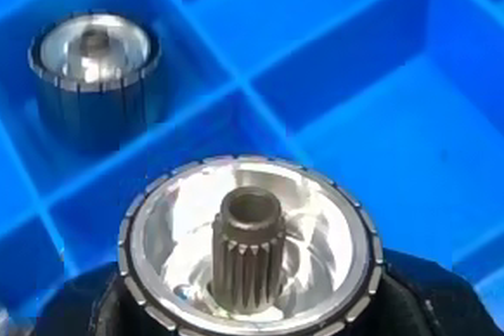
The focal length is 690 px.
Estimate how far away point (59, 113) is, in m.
0.17
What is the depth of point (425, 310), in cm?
8.1
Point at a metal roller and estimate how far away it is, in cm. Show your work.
Position in the image: (248, 291)
Edges: (127, 291), (373, 291)
Span in pixels = 373 - 127 = 246 px
Physical span ≈ 3.3 cm
Depth = focal length · physical span / span in pixels = 690 · 3.3 / 246 = 9.3 cm
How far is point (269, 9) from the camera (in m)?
0.19
